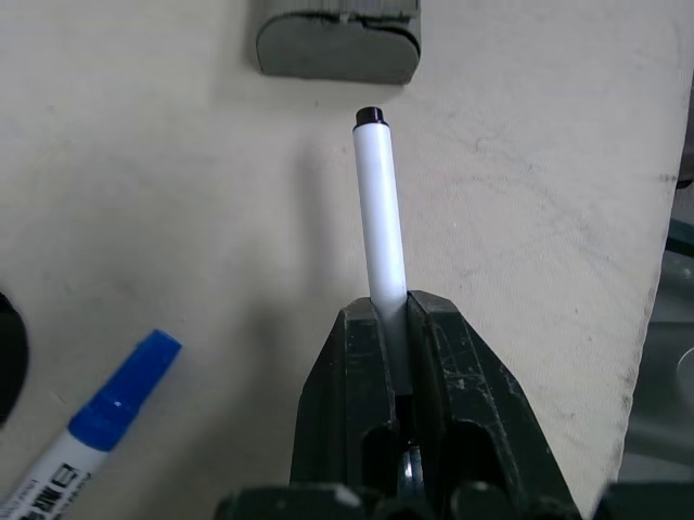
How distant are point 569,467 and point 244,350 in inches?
3.97

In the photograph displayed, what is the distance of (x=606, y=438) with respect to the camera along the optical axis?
0.414 ft

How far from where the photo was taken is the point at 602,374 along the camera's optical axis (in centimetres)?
13.1

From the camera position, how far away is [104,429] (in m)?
0.109

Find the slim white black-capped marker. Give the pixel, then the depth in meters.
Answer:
(377,206), 0.094 meters

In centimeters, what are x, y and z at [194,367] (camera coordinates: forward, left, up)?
(12.1, 4.3, -3.0)

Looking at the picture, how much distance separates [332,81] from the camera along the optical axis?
0.155 m

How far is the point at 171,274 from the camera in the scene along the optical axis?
0.128m

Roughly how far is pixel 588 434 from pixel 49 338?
0.160 metres

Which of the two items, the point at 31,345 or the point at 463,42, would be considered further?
the point at 463,42

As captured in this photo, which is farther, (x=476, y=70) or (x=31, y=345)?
(x=476, y=70)

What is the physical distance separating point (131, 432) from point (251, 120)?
10.3cm

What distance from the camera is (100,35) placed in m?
0.151

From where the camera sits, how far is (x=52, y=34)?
149 mm

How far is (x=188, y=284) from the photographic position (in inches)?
5.02

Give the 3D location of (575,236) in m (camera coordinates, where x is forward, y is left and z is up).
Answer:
(0.144, -0.077, 0.009)

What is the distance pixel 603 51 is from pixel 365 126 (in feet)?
0.430
